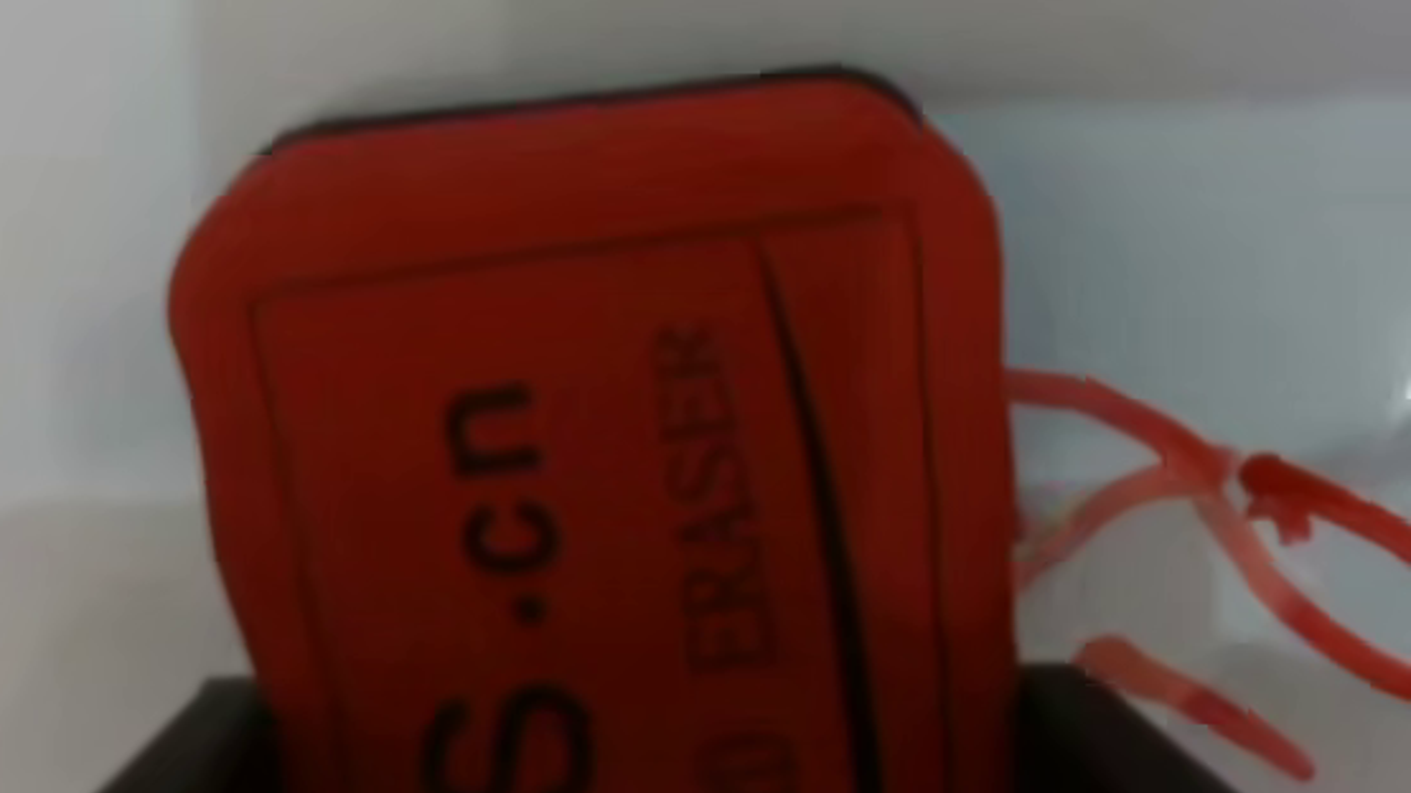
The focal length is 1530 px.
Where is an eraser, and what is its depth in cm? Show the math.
Pixel: (598, 514)
Endpoints: (217, 552), (1014, 515)
Size in the image = √((1014 − 217)² + (552 − 515)²) = 798 px
Actual size ≈ 5.6 cm
Distance from the camera = focal length × actual size / size in the image = 1530 × 5.6 / 798 = 10.7 cm
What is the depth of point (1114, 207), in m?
0.130
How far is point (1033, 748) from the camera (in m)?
0.109
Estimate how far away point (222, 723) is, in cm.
10.8
